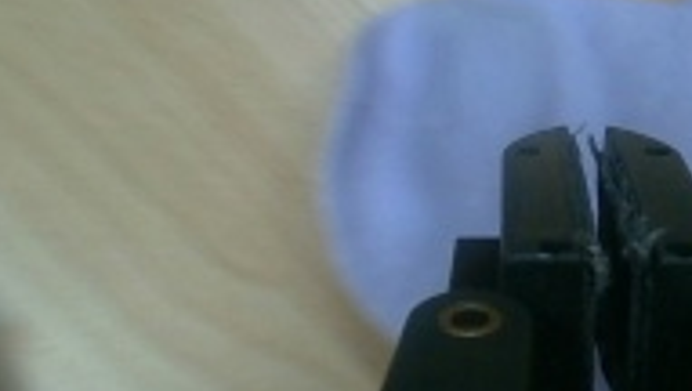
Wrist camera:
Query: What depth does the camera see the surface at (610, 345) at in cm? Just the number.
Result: 8.3
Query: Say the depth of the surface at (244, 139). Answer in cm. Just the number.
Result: 17.0
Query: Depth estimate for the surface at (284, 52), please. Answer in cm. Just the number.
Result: 17.6
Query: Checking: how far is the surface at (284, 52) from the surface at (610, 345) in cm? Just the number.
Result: 11.2
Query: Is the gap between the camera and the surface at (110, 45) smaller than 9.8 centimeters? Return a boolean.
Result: false
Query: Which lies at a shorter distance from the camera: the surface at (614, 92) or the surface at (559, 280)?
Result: surface at (559, 280)
